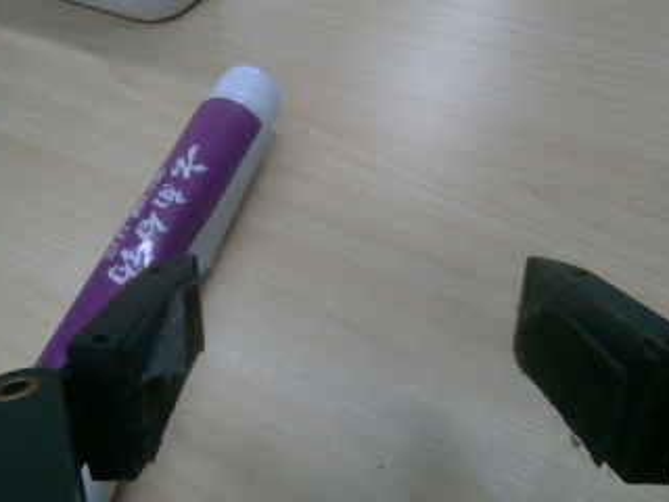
> If I'm looking through this camera, how far away is the spot at column 310, row 93? Answer in a sentence.
The spot at column 310, row 93 appears at a camera distance of 8.6 in.
> Tell me the distance from the viewpoint to the tube at column 178, row 197. Answer in a sentence.
From where the picture was taken, the tube at column 178, row 197 is about 5.5 in away.
> Estimate the extra distance from the camera to the spot at column 323, row 216 compared with the spot at column 354, row 360. Answer in a sentence.
The spot at column 323, row 216 sits deeper in the scene than the spot at column 354, row 360, by 1.3 in.
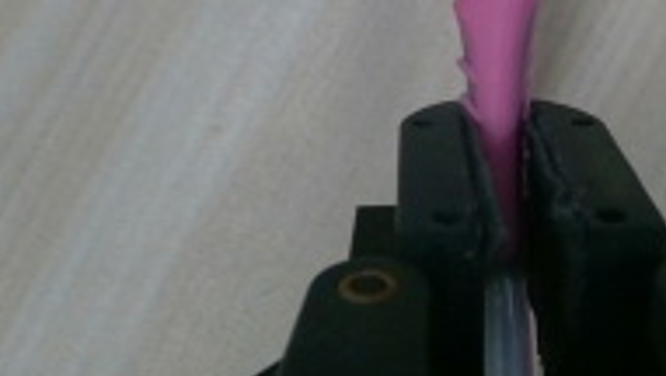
> If I'm looking through this camera, how far away is the toothbrush handle at column 503, row 15? Answer in a sentence.
The toothbrush handle at column 503, row 15 appears at a camera distance of 3.7 in.
> Tell me the distance from the viewpoint to the spot at column 15, row 335. Answer in a sentence.
From where the picture was taken, the spot at column 15, row 335 is about 6.1 in away.
> Estimate the extra distance from the camera to the spot at column 71, row 335 compared with the spot at column 535, row 269. Answer in a sentence.
The spot at column 71, row 335 sits deeper in the scene than the spot at column 535, row 269, by 2.4 in.
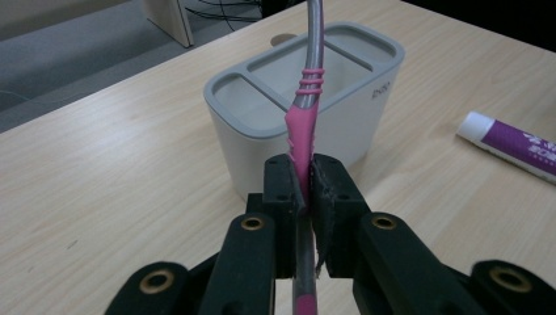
> If I'm looking through this camera, how far away is the spot at column 327, row 276? Answer in a sentence.
The spot at column 327, row 276 appears at a camera distance of 8.8 in.
> Tell me the distance from the viewpoint to the spot at column 359, row 110. Answer in a sentence.
From where the picture was taken, the spot at column 359, row 110 is about 8.5 in away.
> Estimate the extra distance from the camera to the spot at column 416, row 138 compared with the grey holder at column 341, row 124. Answer in a sentence.
The spot at column 416, row 138 sits deeper in the scene than the grey holder at column 341, row 124, by 4.0 in.
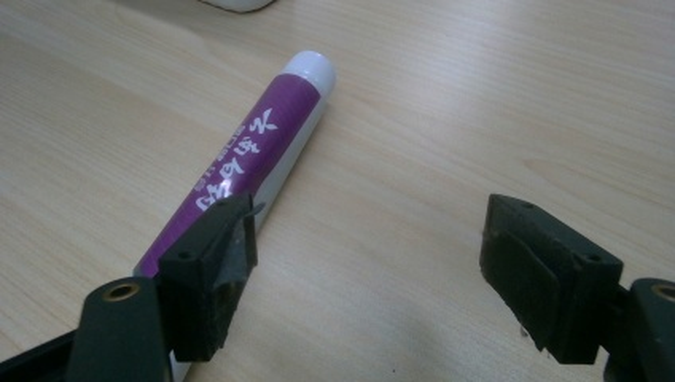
> If I'm looking through this camera, how far away is the purple toothpaste tube at column 239, row 159? Answer in a sentence.
The purple toothpaste tube at column 239, row 159 appears at a camera distance of 5.4 in.
> Tell me the distance from the viewpoint to the spot at column 145, row 201. Answer in a sentence.
From where the picture was taken, the spot at column 145, row 201 is about 6.3 in away.
> Estimate the extra distance from the camera to the spot at column 212, row 40 compared with the spot at column 129, row 171. Answer in a sentence.
The spot at column 212, row 40 sits deeper in the scene than the spot at column 129, row 171, by 2.5 in.
